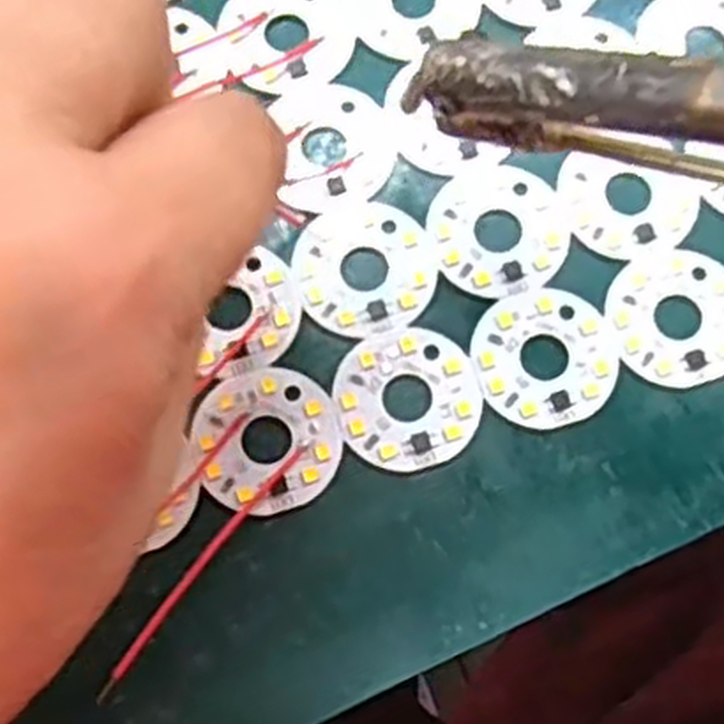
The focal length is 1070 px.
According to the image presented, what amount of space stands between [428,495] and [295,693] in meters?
0.048

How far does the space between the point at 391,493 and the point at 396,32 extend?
0.357ft

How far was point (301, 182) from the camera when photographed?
244mm

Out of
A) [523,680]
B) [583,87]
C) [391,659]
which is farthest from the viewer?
[523,680]

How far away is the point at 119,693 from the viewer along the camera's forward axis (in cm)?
20.9

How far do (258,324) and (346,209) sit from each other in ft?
0.108

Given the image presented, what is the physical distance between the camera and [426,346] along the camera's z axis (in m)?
0.230

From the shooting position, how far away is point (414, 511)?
219mm

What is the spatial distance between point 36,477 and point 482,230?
13.0cm

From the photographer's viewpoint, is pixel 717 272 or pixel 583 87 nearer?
pixel 583 87

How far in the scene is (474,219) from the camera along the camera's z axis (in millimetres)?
240

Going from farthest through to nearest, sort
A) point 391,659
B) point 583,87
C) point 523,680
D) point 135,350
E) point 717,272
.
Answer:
point 523,680 > point 717,272 > point 391,659 > point 583,87 > point 135,350

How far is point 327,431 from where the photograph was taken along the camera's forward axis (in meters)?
0.224

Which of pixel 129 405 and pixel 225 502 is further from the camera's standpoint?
pixel 225 502

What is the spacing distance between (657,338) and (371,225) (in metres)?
0.067

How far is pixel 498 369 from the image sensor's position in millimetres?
228

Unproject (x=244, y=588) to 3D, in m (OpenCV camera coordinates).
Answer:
(-0.024, 0.046, 0.215)

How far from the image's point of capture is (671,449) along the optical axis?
222mm

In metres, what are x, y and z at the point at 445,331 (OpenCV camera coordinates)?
(0.018, -0.006, 0.231)

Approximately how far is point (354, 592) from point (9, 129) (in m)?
0.117

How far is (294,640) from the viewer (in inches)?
8.38

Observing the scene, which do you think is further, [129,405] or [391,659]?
[391,659]

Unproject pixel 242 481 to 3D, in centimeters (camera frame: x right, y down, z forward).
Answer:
(-2.4, 2.5, 22.1)
